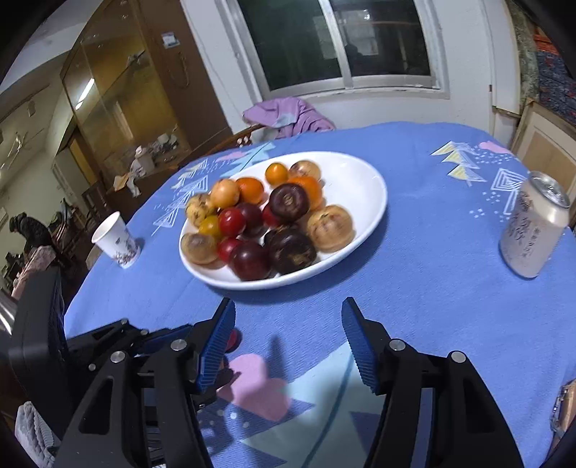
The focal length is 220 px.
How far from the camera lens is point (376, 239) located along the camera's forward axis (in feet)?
0.71

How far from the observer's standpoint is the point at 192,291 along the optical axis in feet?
0.78

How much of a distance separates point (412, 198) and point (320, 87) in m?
1.25

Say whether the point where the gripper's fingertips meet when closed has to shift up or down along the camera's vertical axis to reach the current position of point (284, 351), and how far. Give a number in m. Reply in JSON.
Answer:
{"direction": "down", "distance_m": 0.048}

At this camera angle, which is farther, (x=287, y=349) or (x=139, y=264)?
(x=139, y=264)

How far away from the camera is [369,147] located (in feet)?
1.18

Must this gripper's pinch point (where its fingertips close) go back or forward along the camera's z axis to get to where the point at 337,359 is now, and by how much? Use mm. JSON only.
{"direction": "forward", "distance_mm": 19}

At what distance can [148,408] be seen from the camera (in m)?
0.09

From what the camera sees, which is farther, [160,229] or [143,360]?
[160,229]

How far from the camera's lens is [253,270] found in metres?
0.19

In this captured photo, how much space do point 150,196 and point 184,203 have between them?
1035 millimetres

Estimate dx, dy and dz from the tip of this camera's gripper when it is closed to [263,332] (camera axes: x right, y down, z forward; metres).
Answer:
(-0.024, 0.039, 0.052)

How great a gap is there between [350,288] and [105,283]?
0.42 m

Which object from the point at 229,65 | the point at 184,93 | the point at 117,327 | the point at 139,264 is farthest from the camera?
the point at 229,65

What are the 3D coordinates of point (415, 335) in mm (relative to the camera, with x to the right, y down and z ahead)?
(97, 69, 141)

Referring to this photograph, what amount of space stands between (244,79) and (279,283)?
1398 millimetres

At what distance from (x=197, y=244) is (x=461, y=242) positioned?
0.27 meters

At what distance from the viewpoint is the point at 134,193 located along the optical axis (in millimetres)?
1175

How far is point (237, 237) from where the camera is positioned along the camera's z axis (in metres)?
0.24

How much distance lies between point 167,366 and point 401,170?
34.6 centimetres

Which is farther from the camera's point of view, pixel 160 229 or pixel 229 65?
pixel 229 65

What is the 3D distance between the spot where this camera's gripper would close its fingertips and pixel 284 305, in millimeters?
69

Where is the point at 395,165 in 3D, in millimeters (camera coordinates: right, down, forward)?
(164, -124, 300)

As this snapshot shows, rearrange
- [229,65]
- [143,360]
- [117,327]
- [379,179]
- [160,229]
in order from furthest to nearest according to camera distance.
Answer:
[229,65] > [160,229] > [379,179] > [117,327] > [143,360]

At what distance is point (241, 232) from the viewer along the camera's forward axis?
0.775 feet

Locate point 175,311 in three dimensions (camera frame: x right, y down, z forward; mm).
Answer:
(-131, 76, 223)

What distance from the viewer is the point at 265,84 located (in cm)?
116.5
